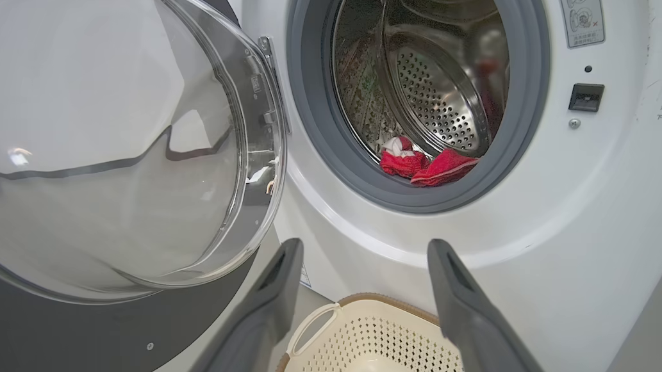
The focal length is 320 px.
Judging by depth only, is the spot at (298,97) nearer to the viewer than the spot at (612,236)? Reply YES or NO. NO.
Depth of the spot at (422,307) from the viewer, in inches? 18.2
Could you estimate how far the spot at (304,226) is from the camera, in inches? 23.2
Compute the depth of the spot at (618,221) in camera coordinates. (Unit: inches) 9.6
How far is the spot at (630,168) from where the picture was taken, in inches? 8.8
From where this photo was taken, how far away is the spot at (380,326), in inches? 20.4
